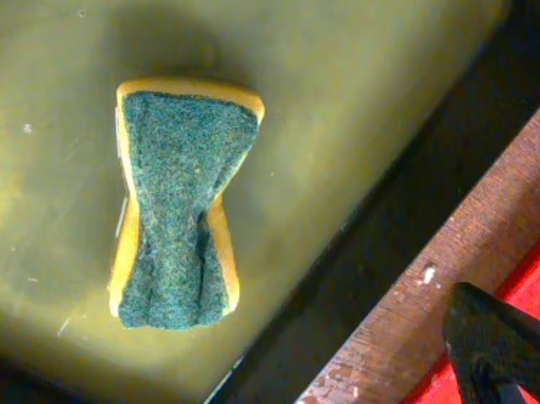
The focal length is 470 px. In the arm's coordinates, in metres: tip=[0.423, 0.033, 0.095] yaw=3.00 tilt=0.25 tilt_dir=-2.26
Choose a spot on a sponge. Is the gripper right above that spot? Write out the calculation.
Sponge: at (186, 119)
Spot straight below the gripper: (189, 188)
Error right in the image ≈ -0.001 m
Error up in the image ≈ 0.026 m
Image right, in the arm's axes = (cos(yaw), sin(yaw)) = (cos(3.00), sin(3.00)) = (-0.990, 0.141)
Image up, in the arm's axes = (-sin(yaw), cos(yaw)) = (-0.141, -0.990)
Move = error right × image right + error up × image up = -0.001 × (-0.990, 0.141) + 0.026 × (-0.141, -0.990) = (-0.003, -0.026) m
Goal = tip + move = (0.423, 0.033) + (-0.003, -0.026) = (0.420, 0.007) m
Length of the move = √((-0.003)² + (-0.026)²) = 0.026 m
Lined up (within 0.02 m)? 0.026 ≥ 0.02, so no
